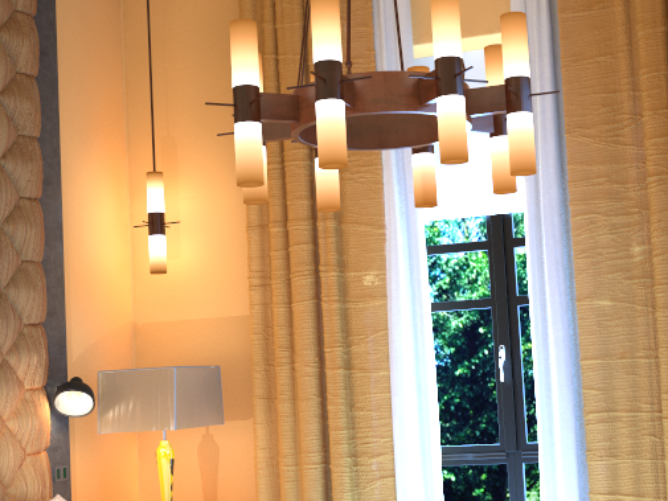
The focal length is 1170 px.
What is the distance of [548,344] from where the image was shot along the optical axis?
18.2ft

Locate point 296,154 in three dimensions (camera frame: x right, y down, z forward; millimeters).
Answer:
(-183, -485, 5946)

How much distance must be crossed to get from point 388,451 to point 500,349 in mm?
781

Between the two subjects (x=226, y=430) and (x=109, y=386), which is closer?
(x=109, y=386)

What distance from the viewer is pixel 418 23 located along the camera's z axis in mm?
6006

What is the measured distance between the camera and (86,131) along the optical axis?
621 cm

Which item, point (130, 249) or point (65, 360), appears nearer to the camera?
point (65, 360)

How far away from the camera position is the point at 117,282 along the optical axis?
20.8 feet

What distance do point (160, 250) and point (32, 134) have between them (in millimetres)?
926

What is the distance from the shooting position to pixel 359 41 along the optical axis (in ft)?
19.5

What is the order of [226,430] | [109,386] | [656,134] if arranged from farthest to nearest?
[226,430] > [109,386] > [656,134]

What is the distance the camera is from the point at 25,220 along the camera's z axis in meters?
5.49

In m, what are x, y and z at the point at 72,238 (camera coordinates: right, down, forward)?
(-1.30, -0.06, 5.99)

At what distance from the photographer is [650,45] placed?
5345 millimetres

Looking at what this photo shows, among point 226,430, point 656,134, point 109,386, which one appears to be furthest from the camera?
point 226,430

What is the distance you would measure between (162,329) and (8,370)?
4.01ft

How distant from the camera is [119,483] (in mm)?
6183

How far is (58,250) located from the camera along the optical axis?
228 inches

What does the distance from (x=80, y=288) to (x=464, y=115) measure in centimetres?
305

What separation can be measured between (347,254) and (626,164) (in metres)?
1.44

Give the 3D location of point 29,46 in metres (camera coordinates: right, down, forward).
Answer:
(-1.41, -0.95, 5.62)

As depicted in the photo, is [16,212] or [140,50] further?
[140,50]

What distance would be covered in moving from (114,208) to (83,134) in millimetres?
442
